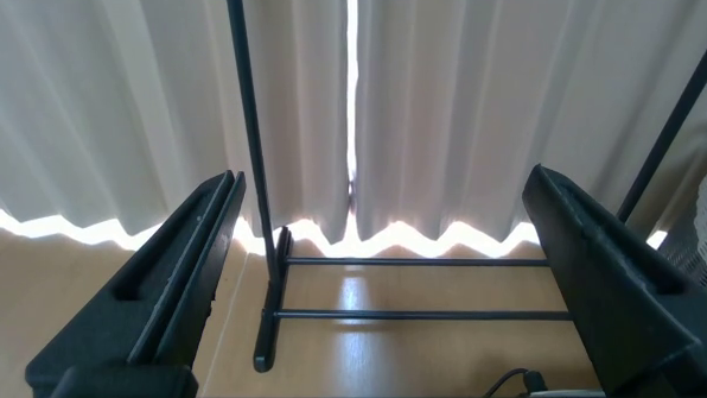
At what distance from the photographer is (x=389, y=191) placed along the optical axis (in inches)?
40.13

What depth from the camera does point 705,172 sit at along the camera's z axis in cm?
90.0

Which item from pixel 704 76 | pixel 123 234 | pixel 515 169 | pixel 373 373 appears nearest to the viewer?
pixel 704 76

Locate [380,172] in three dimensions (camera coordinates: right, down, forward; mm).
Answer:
(68, -66, 971)

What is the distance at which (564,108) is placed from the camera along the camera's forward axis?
0.873 metres

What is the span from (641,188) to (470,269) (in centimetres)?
42.4

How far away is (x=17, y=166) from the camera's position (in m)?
1.025

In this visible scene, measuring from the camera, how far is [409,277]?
1003mm

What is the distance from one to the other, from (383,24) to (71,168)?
87.4 centimetres

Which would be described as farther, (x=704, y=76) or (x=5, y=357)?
(x=5, y=357)

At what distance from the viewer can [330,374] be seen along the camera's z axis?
0.805m

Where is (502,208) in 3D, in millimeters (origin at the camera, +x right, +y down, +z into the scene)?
(391, 24, 1015)

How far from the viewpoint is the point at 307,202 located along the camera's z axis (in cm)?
106.5

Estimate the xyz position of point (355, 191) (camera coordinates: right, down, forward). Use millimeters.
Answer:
(6, -19, 983)

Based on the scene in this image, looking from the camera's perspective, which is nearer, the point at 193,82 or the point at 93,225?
the point at 193,82

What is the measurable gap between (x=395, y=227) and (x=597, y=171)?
0.525 meters

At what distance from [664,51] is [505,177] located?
15.48 inches

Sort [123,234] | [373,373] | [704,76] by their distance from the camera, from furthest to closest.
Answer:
[123,234] → [373,373] → [704,76]

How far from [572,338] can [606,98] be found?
53.9 centimetres

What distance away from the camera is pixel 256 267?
3.375 ft

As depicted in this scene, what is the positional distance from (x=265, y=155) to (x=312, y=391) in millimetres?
538

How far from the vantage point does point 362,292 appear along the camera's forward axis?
0.969 meters
